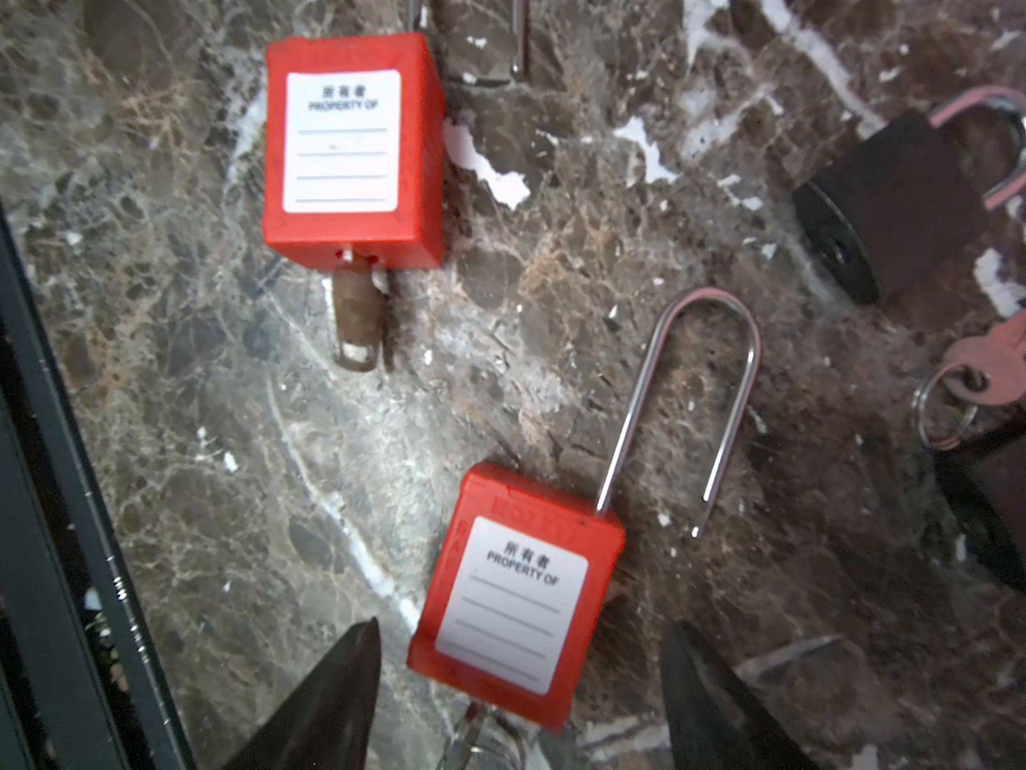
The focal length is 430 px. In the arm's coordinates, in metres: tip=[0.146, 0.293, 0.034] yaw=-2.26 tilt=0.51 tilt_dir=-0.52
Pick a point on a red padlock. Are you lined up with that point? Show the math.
Red padlock: pixel (514, 600)
Where the gripper would land: (514, 636)
Error right in the image ≈ 0.000 m
Error up in the image ≈ 0.008 m
Image right, in the arm's axes = (cos(yaw), sin(yaw)) = (cos(-2.26), sin(-2.26)) = (-0.636, -0.772)
Image up, in the arm's axes = (-sin(yaw), cos(yaw)) = (0.772, -0.636)
Move = error right * image right + error up * image up = 0.000 * (-0.636, -0.772) + 0.008 * (0.772, -0.636) = (0.006, -0.005) m
New position = tip + move = (0.146, 0.293) + (0.006, -0.005) = (0.152, 0.288) m
Length of the move = sqrt(0.006^2 + (-0.005)^2) = 0.008 m
Lined up (within 0.02 m)? 0.008 < 0.02, so yes
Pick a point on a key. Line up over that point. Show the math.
Key: pixel (474, 732)
Where the gripper would land: (514, 636)
Error right in the image ≈ -0.013 m
Error up in the image ≈ -0.034 m
Image right, in the arm's axes = (cos(yaw), sin(yaw)) = (cos(-2.26), sin(-2.26)) = (-0.636, -0.772)
Image up, in the arm's axes = (-sin(yaw), cos(yaw)) = (0.772, -0.636)
Move = error right * image right + error up * image up = -0.013 * (-0.636, -0.772) + (-0.034) * (0.772, -0.636) = (-0.018, 0.032) m
New position = tip + move = (0.146, 0.293) + (-0.018, 0.032) = (0.128, 0.325) m
Length of the move = sqrt((-0.018)^2 + 0.032^2) = 0.037 m
Lined up to begin with (within 0.02 m)? 0.037 >= 0.02, so no
